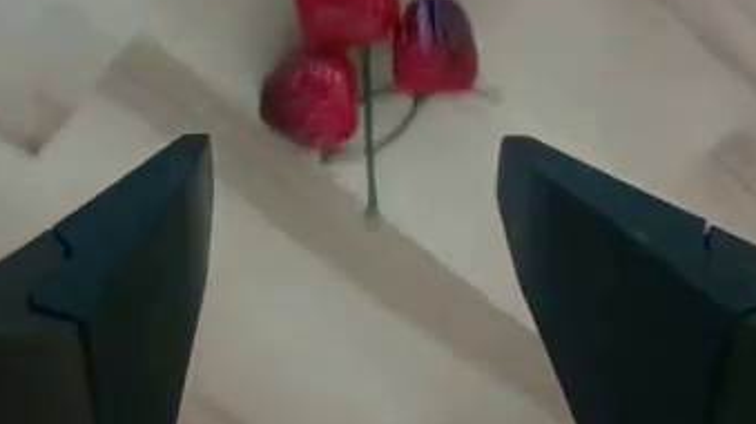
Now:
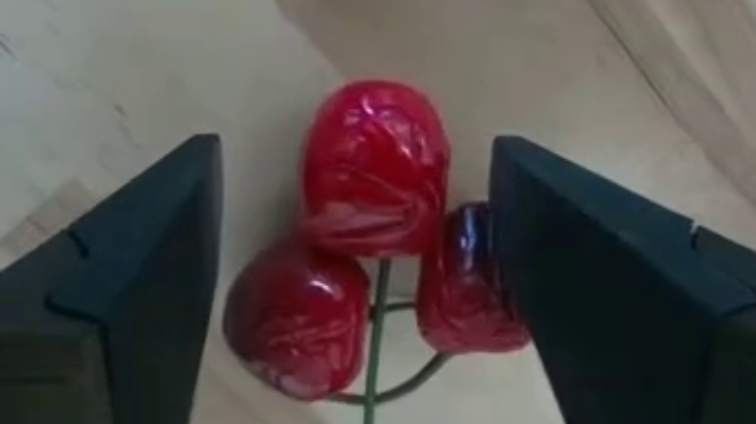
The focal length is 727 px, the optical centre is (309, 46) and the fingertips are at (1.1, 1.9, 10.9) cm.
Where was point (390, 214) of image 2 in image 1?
[363, 13]
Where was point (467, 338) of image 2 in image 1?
[434, 83]
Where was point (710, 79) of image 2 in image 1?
out of view
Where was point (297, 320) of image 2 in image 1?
[311, 98]
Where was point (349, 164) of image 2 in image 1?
out of view
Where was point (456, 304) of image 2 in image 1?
[421, 59]
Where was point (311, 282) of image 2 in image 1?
[315, 69]
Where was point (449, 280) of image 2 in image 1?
[414, 46]
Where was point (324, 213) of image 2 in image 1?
[316, 18]
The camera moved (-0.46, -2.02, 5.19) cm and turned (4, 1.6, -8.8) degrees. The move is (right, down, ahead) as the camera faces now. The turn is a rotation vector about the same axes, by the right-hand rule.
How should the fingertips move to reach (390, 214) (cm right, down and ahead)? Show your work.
In image 1: (363, 13)
Lens distortion: small
With the camera's turn undone = (363, 13) rotated by (-4, -1.6, 8.8) degrees = (343, 71)
Parallax in y = 71 - 214 = -143 px
Pixels from centre = 71 - 46 = 25 px
Depth = (focal length * move down - pixels from centre * move ahead) / parallax = (727 * (-2.02) - 25 * 5.19) / (-143) = (-1468.54 - 129.75) / (-143) = -1598.29 / (-143) = 11.2 cm
Right of the camera = (x - centre x) * depth / focal length = (390 - 309) * 11.2 / 727 = 1.2 cm
Down from the camera = (y - centre y) * depth / focal length = (214 - 46) * 11.2 / 727 = 2.6 cm
Offset = (right, down, depth) - fingertips = (1.2, 2.6, 11.2) - (1.1, 1.9, 10.9) = (0.1, 0.7, 0.3) cm
Between the fingers? yes
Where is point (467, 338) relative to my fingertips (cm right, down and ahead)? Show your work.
In image 1: (434, 83)
Lens distortion: small
With the camera's turn undone = (434, 83) rotated by (-4, -1.6, 8.8) degrees = (403, 151)
Parallax in y = 151 - 338 = -187 px
Pixels from centre = 151 - 46 = 105 px
Depth = (focal length * move down - pixels from centre * move ahead) / parallax = (727 * (-2.02) - 105 * 5.19) / (-187) = (-1468.54 - 544.95) / (-187) = -2013.49 / (-187) = 10.8 cm
Right of the camera = (x - centre x) * depth / focal length = (467 - 309) * 10.8 / 727 = 2.3 cm
Down from the camera = (y - centre y) * depth / focal length = (338 - 46) * 10.8 / 727 = 4.3 cm
Offset = (right, down, depth) - fingertips = (2.3, 4.3, 10.8) - (1.1, 1.9, 10.9) = (1.2, 2.4, -0.1) cm
Between the fingers? no
